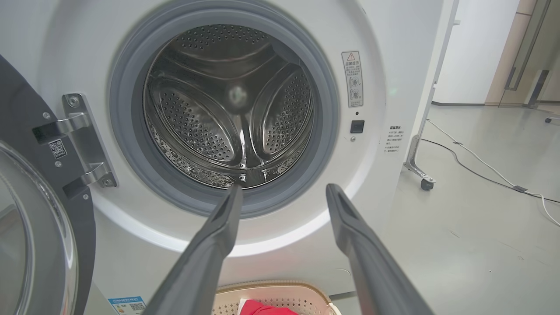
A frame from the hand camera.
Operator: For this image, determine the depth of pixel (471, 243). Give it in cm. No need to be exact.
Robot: 71 centimetres
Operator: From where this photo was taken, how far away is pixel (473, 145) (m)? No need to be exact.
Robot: 1.55 metres
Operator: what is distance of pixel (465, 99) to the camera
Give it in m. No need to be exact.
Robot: 2.83 metres
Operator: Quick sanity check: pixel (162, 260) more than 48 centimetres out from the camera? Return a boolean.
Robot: false
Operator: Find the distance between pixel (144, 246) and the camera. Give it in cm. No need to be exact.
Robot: 36 centimetres
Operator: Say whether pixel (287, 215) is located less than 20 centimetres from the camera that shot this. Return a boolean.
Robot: false
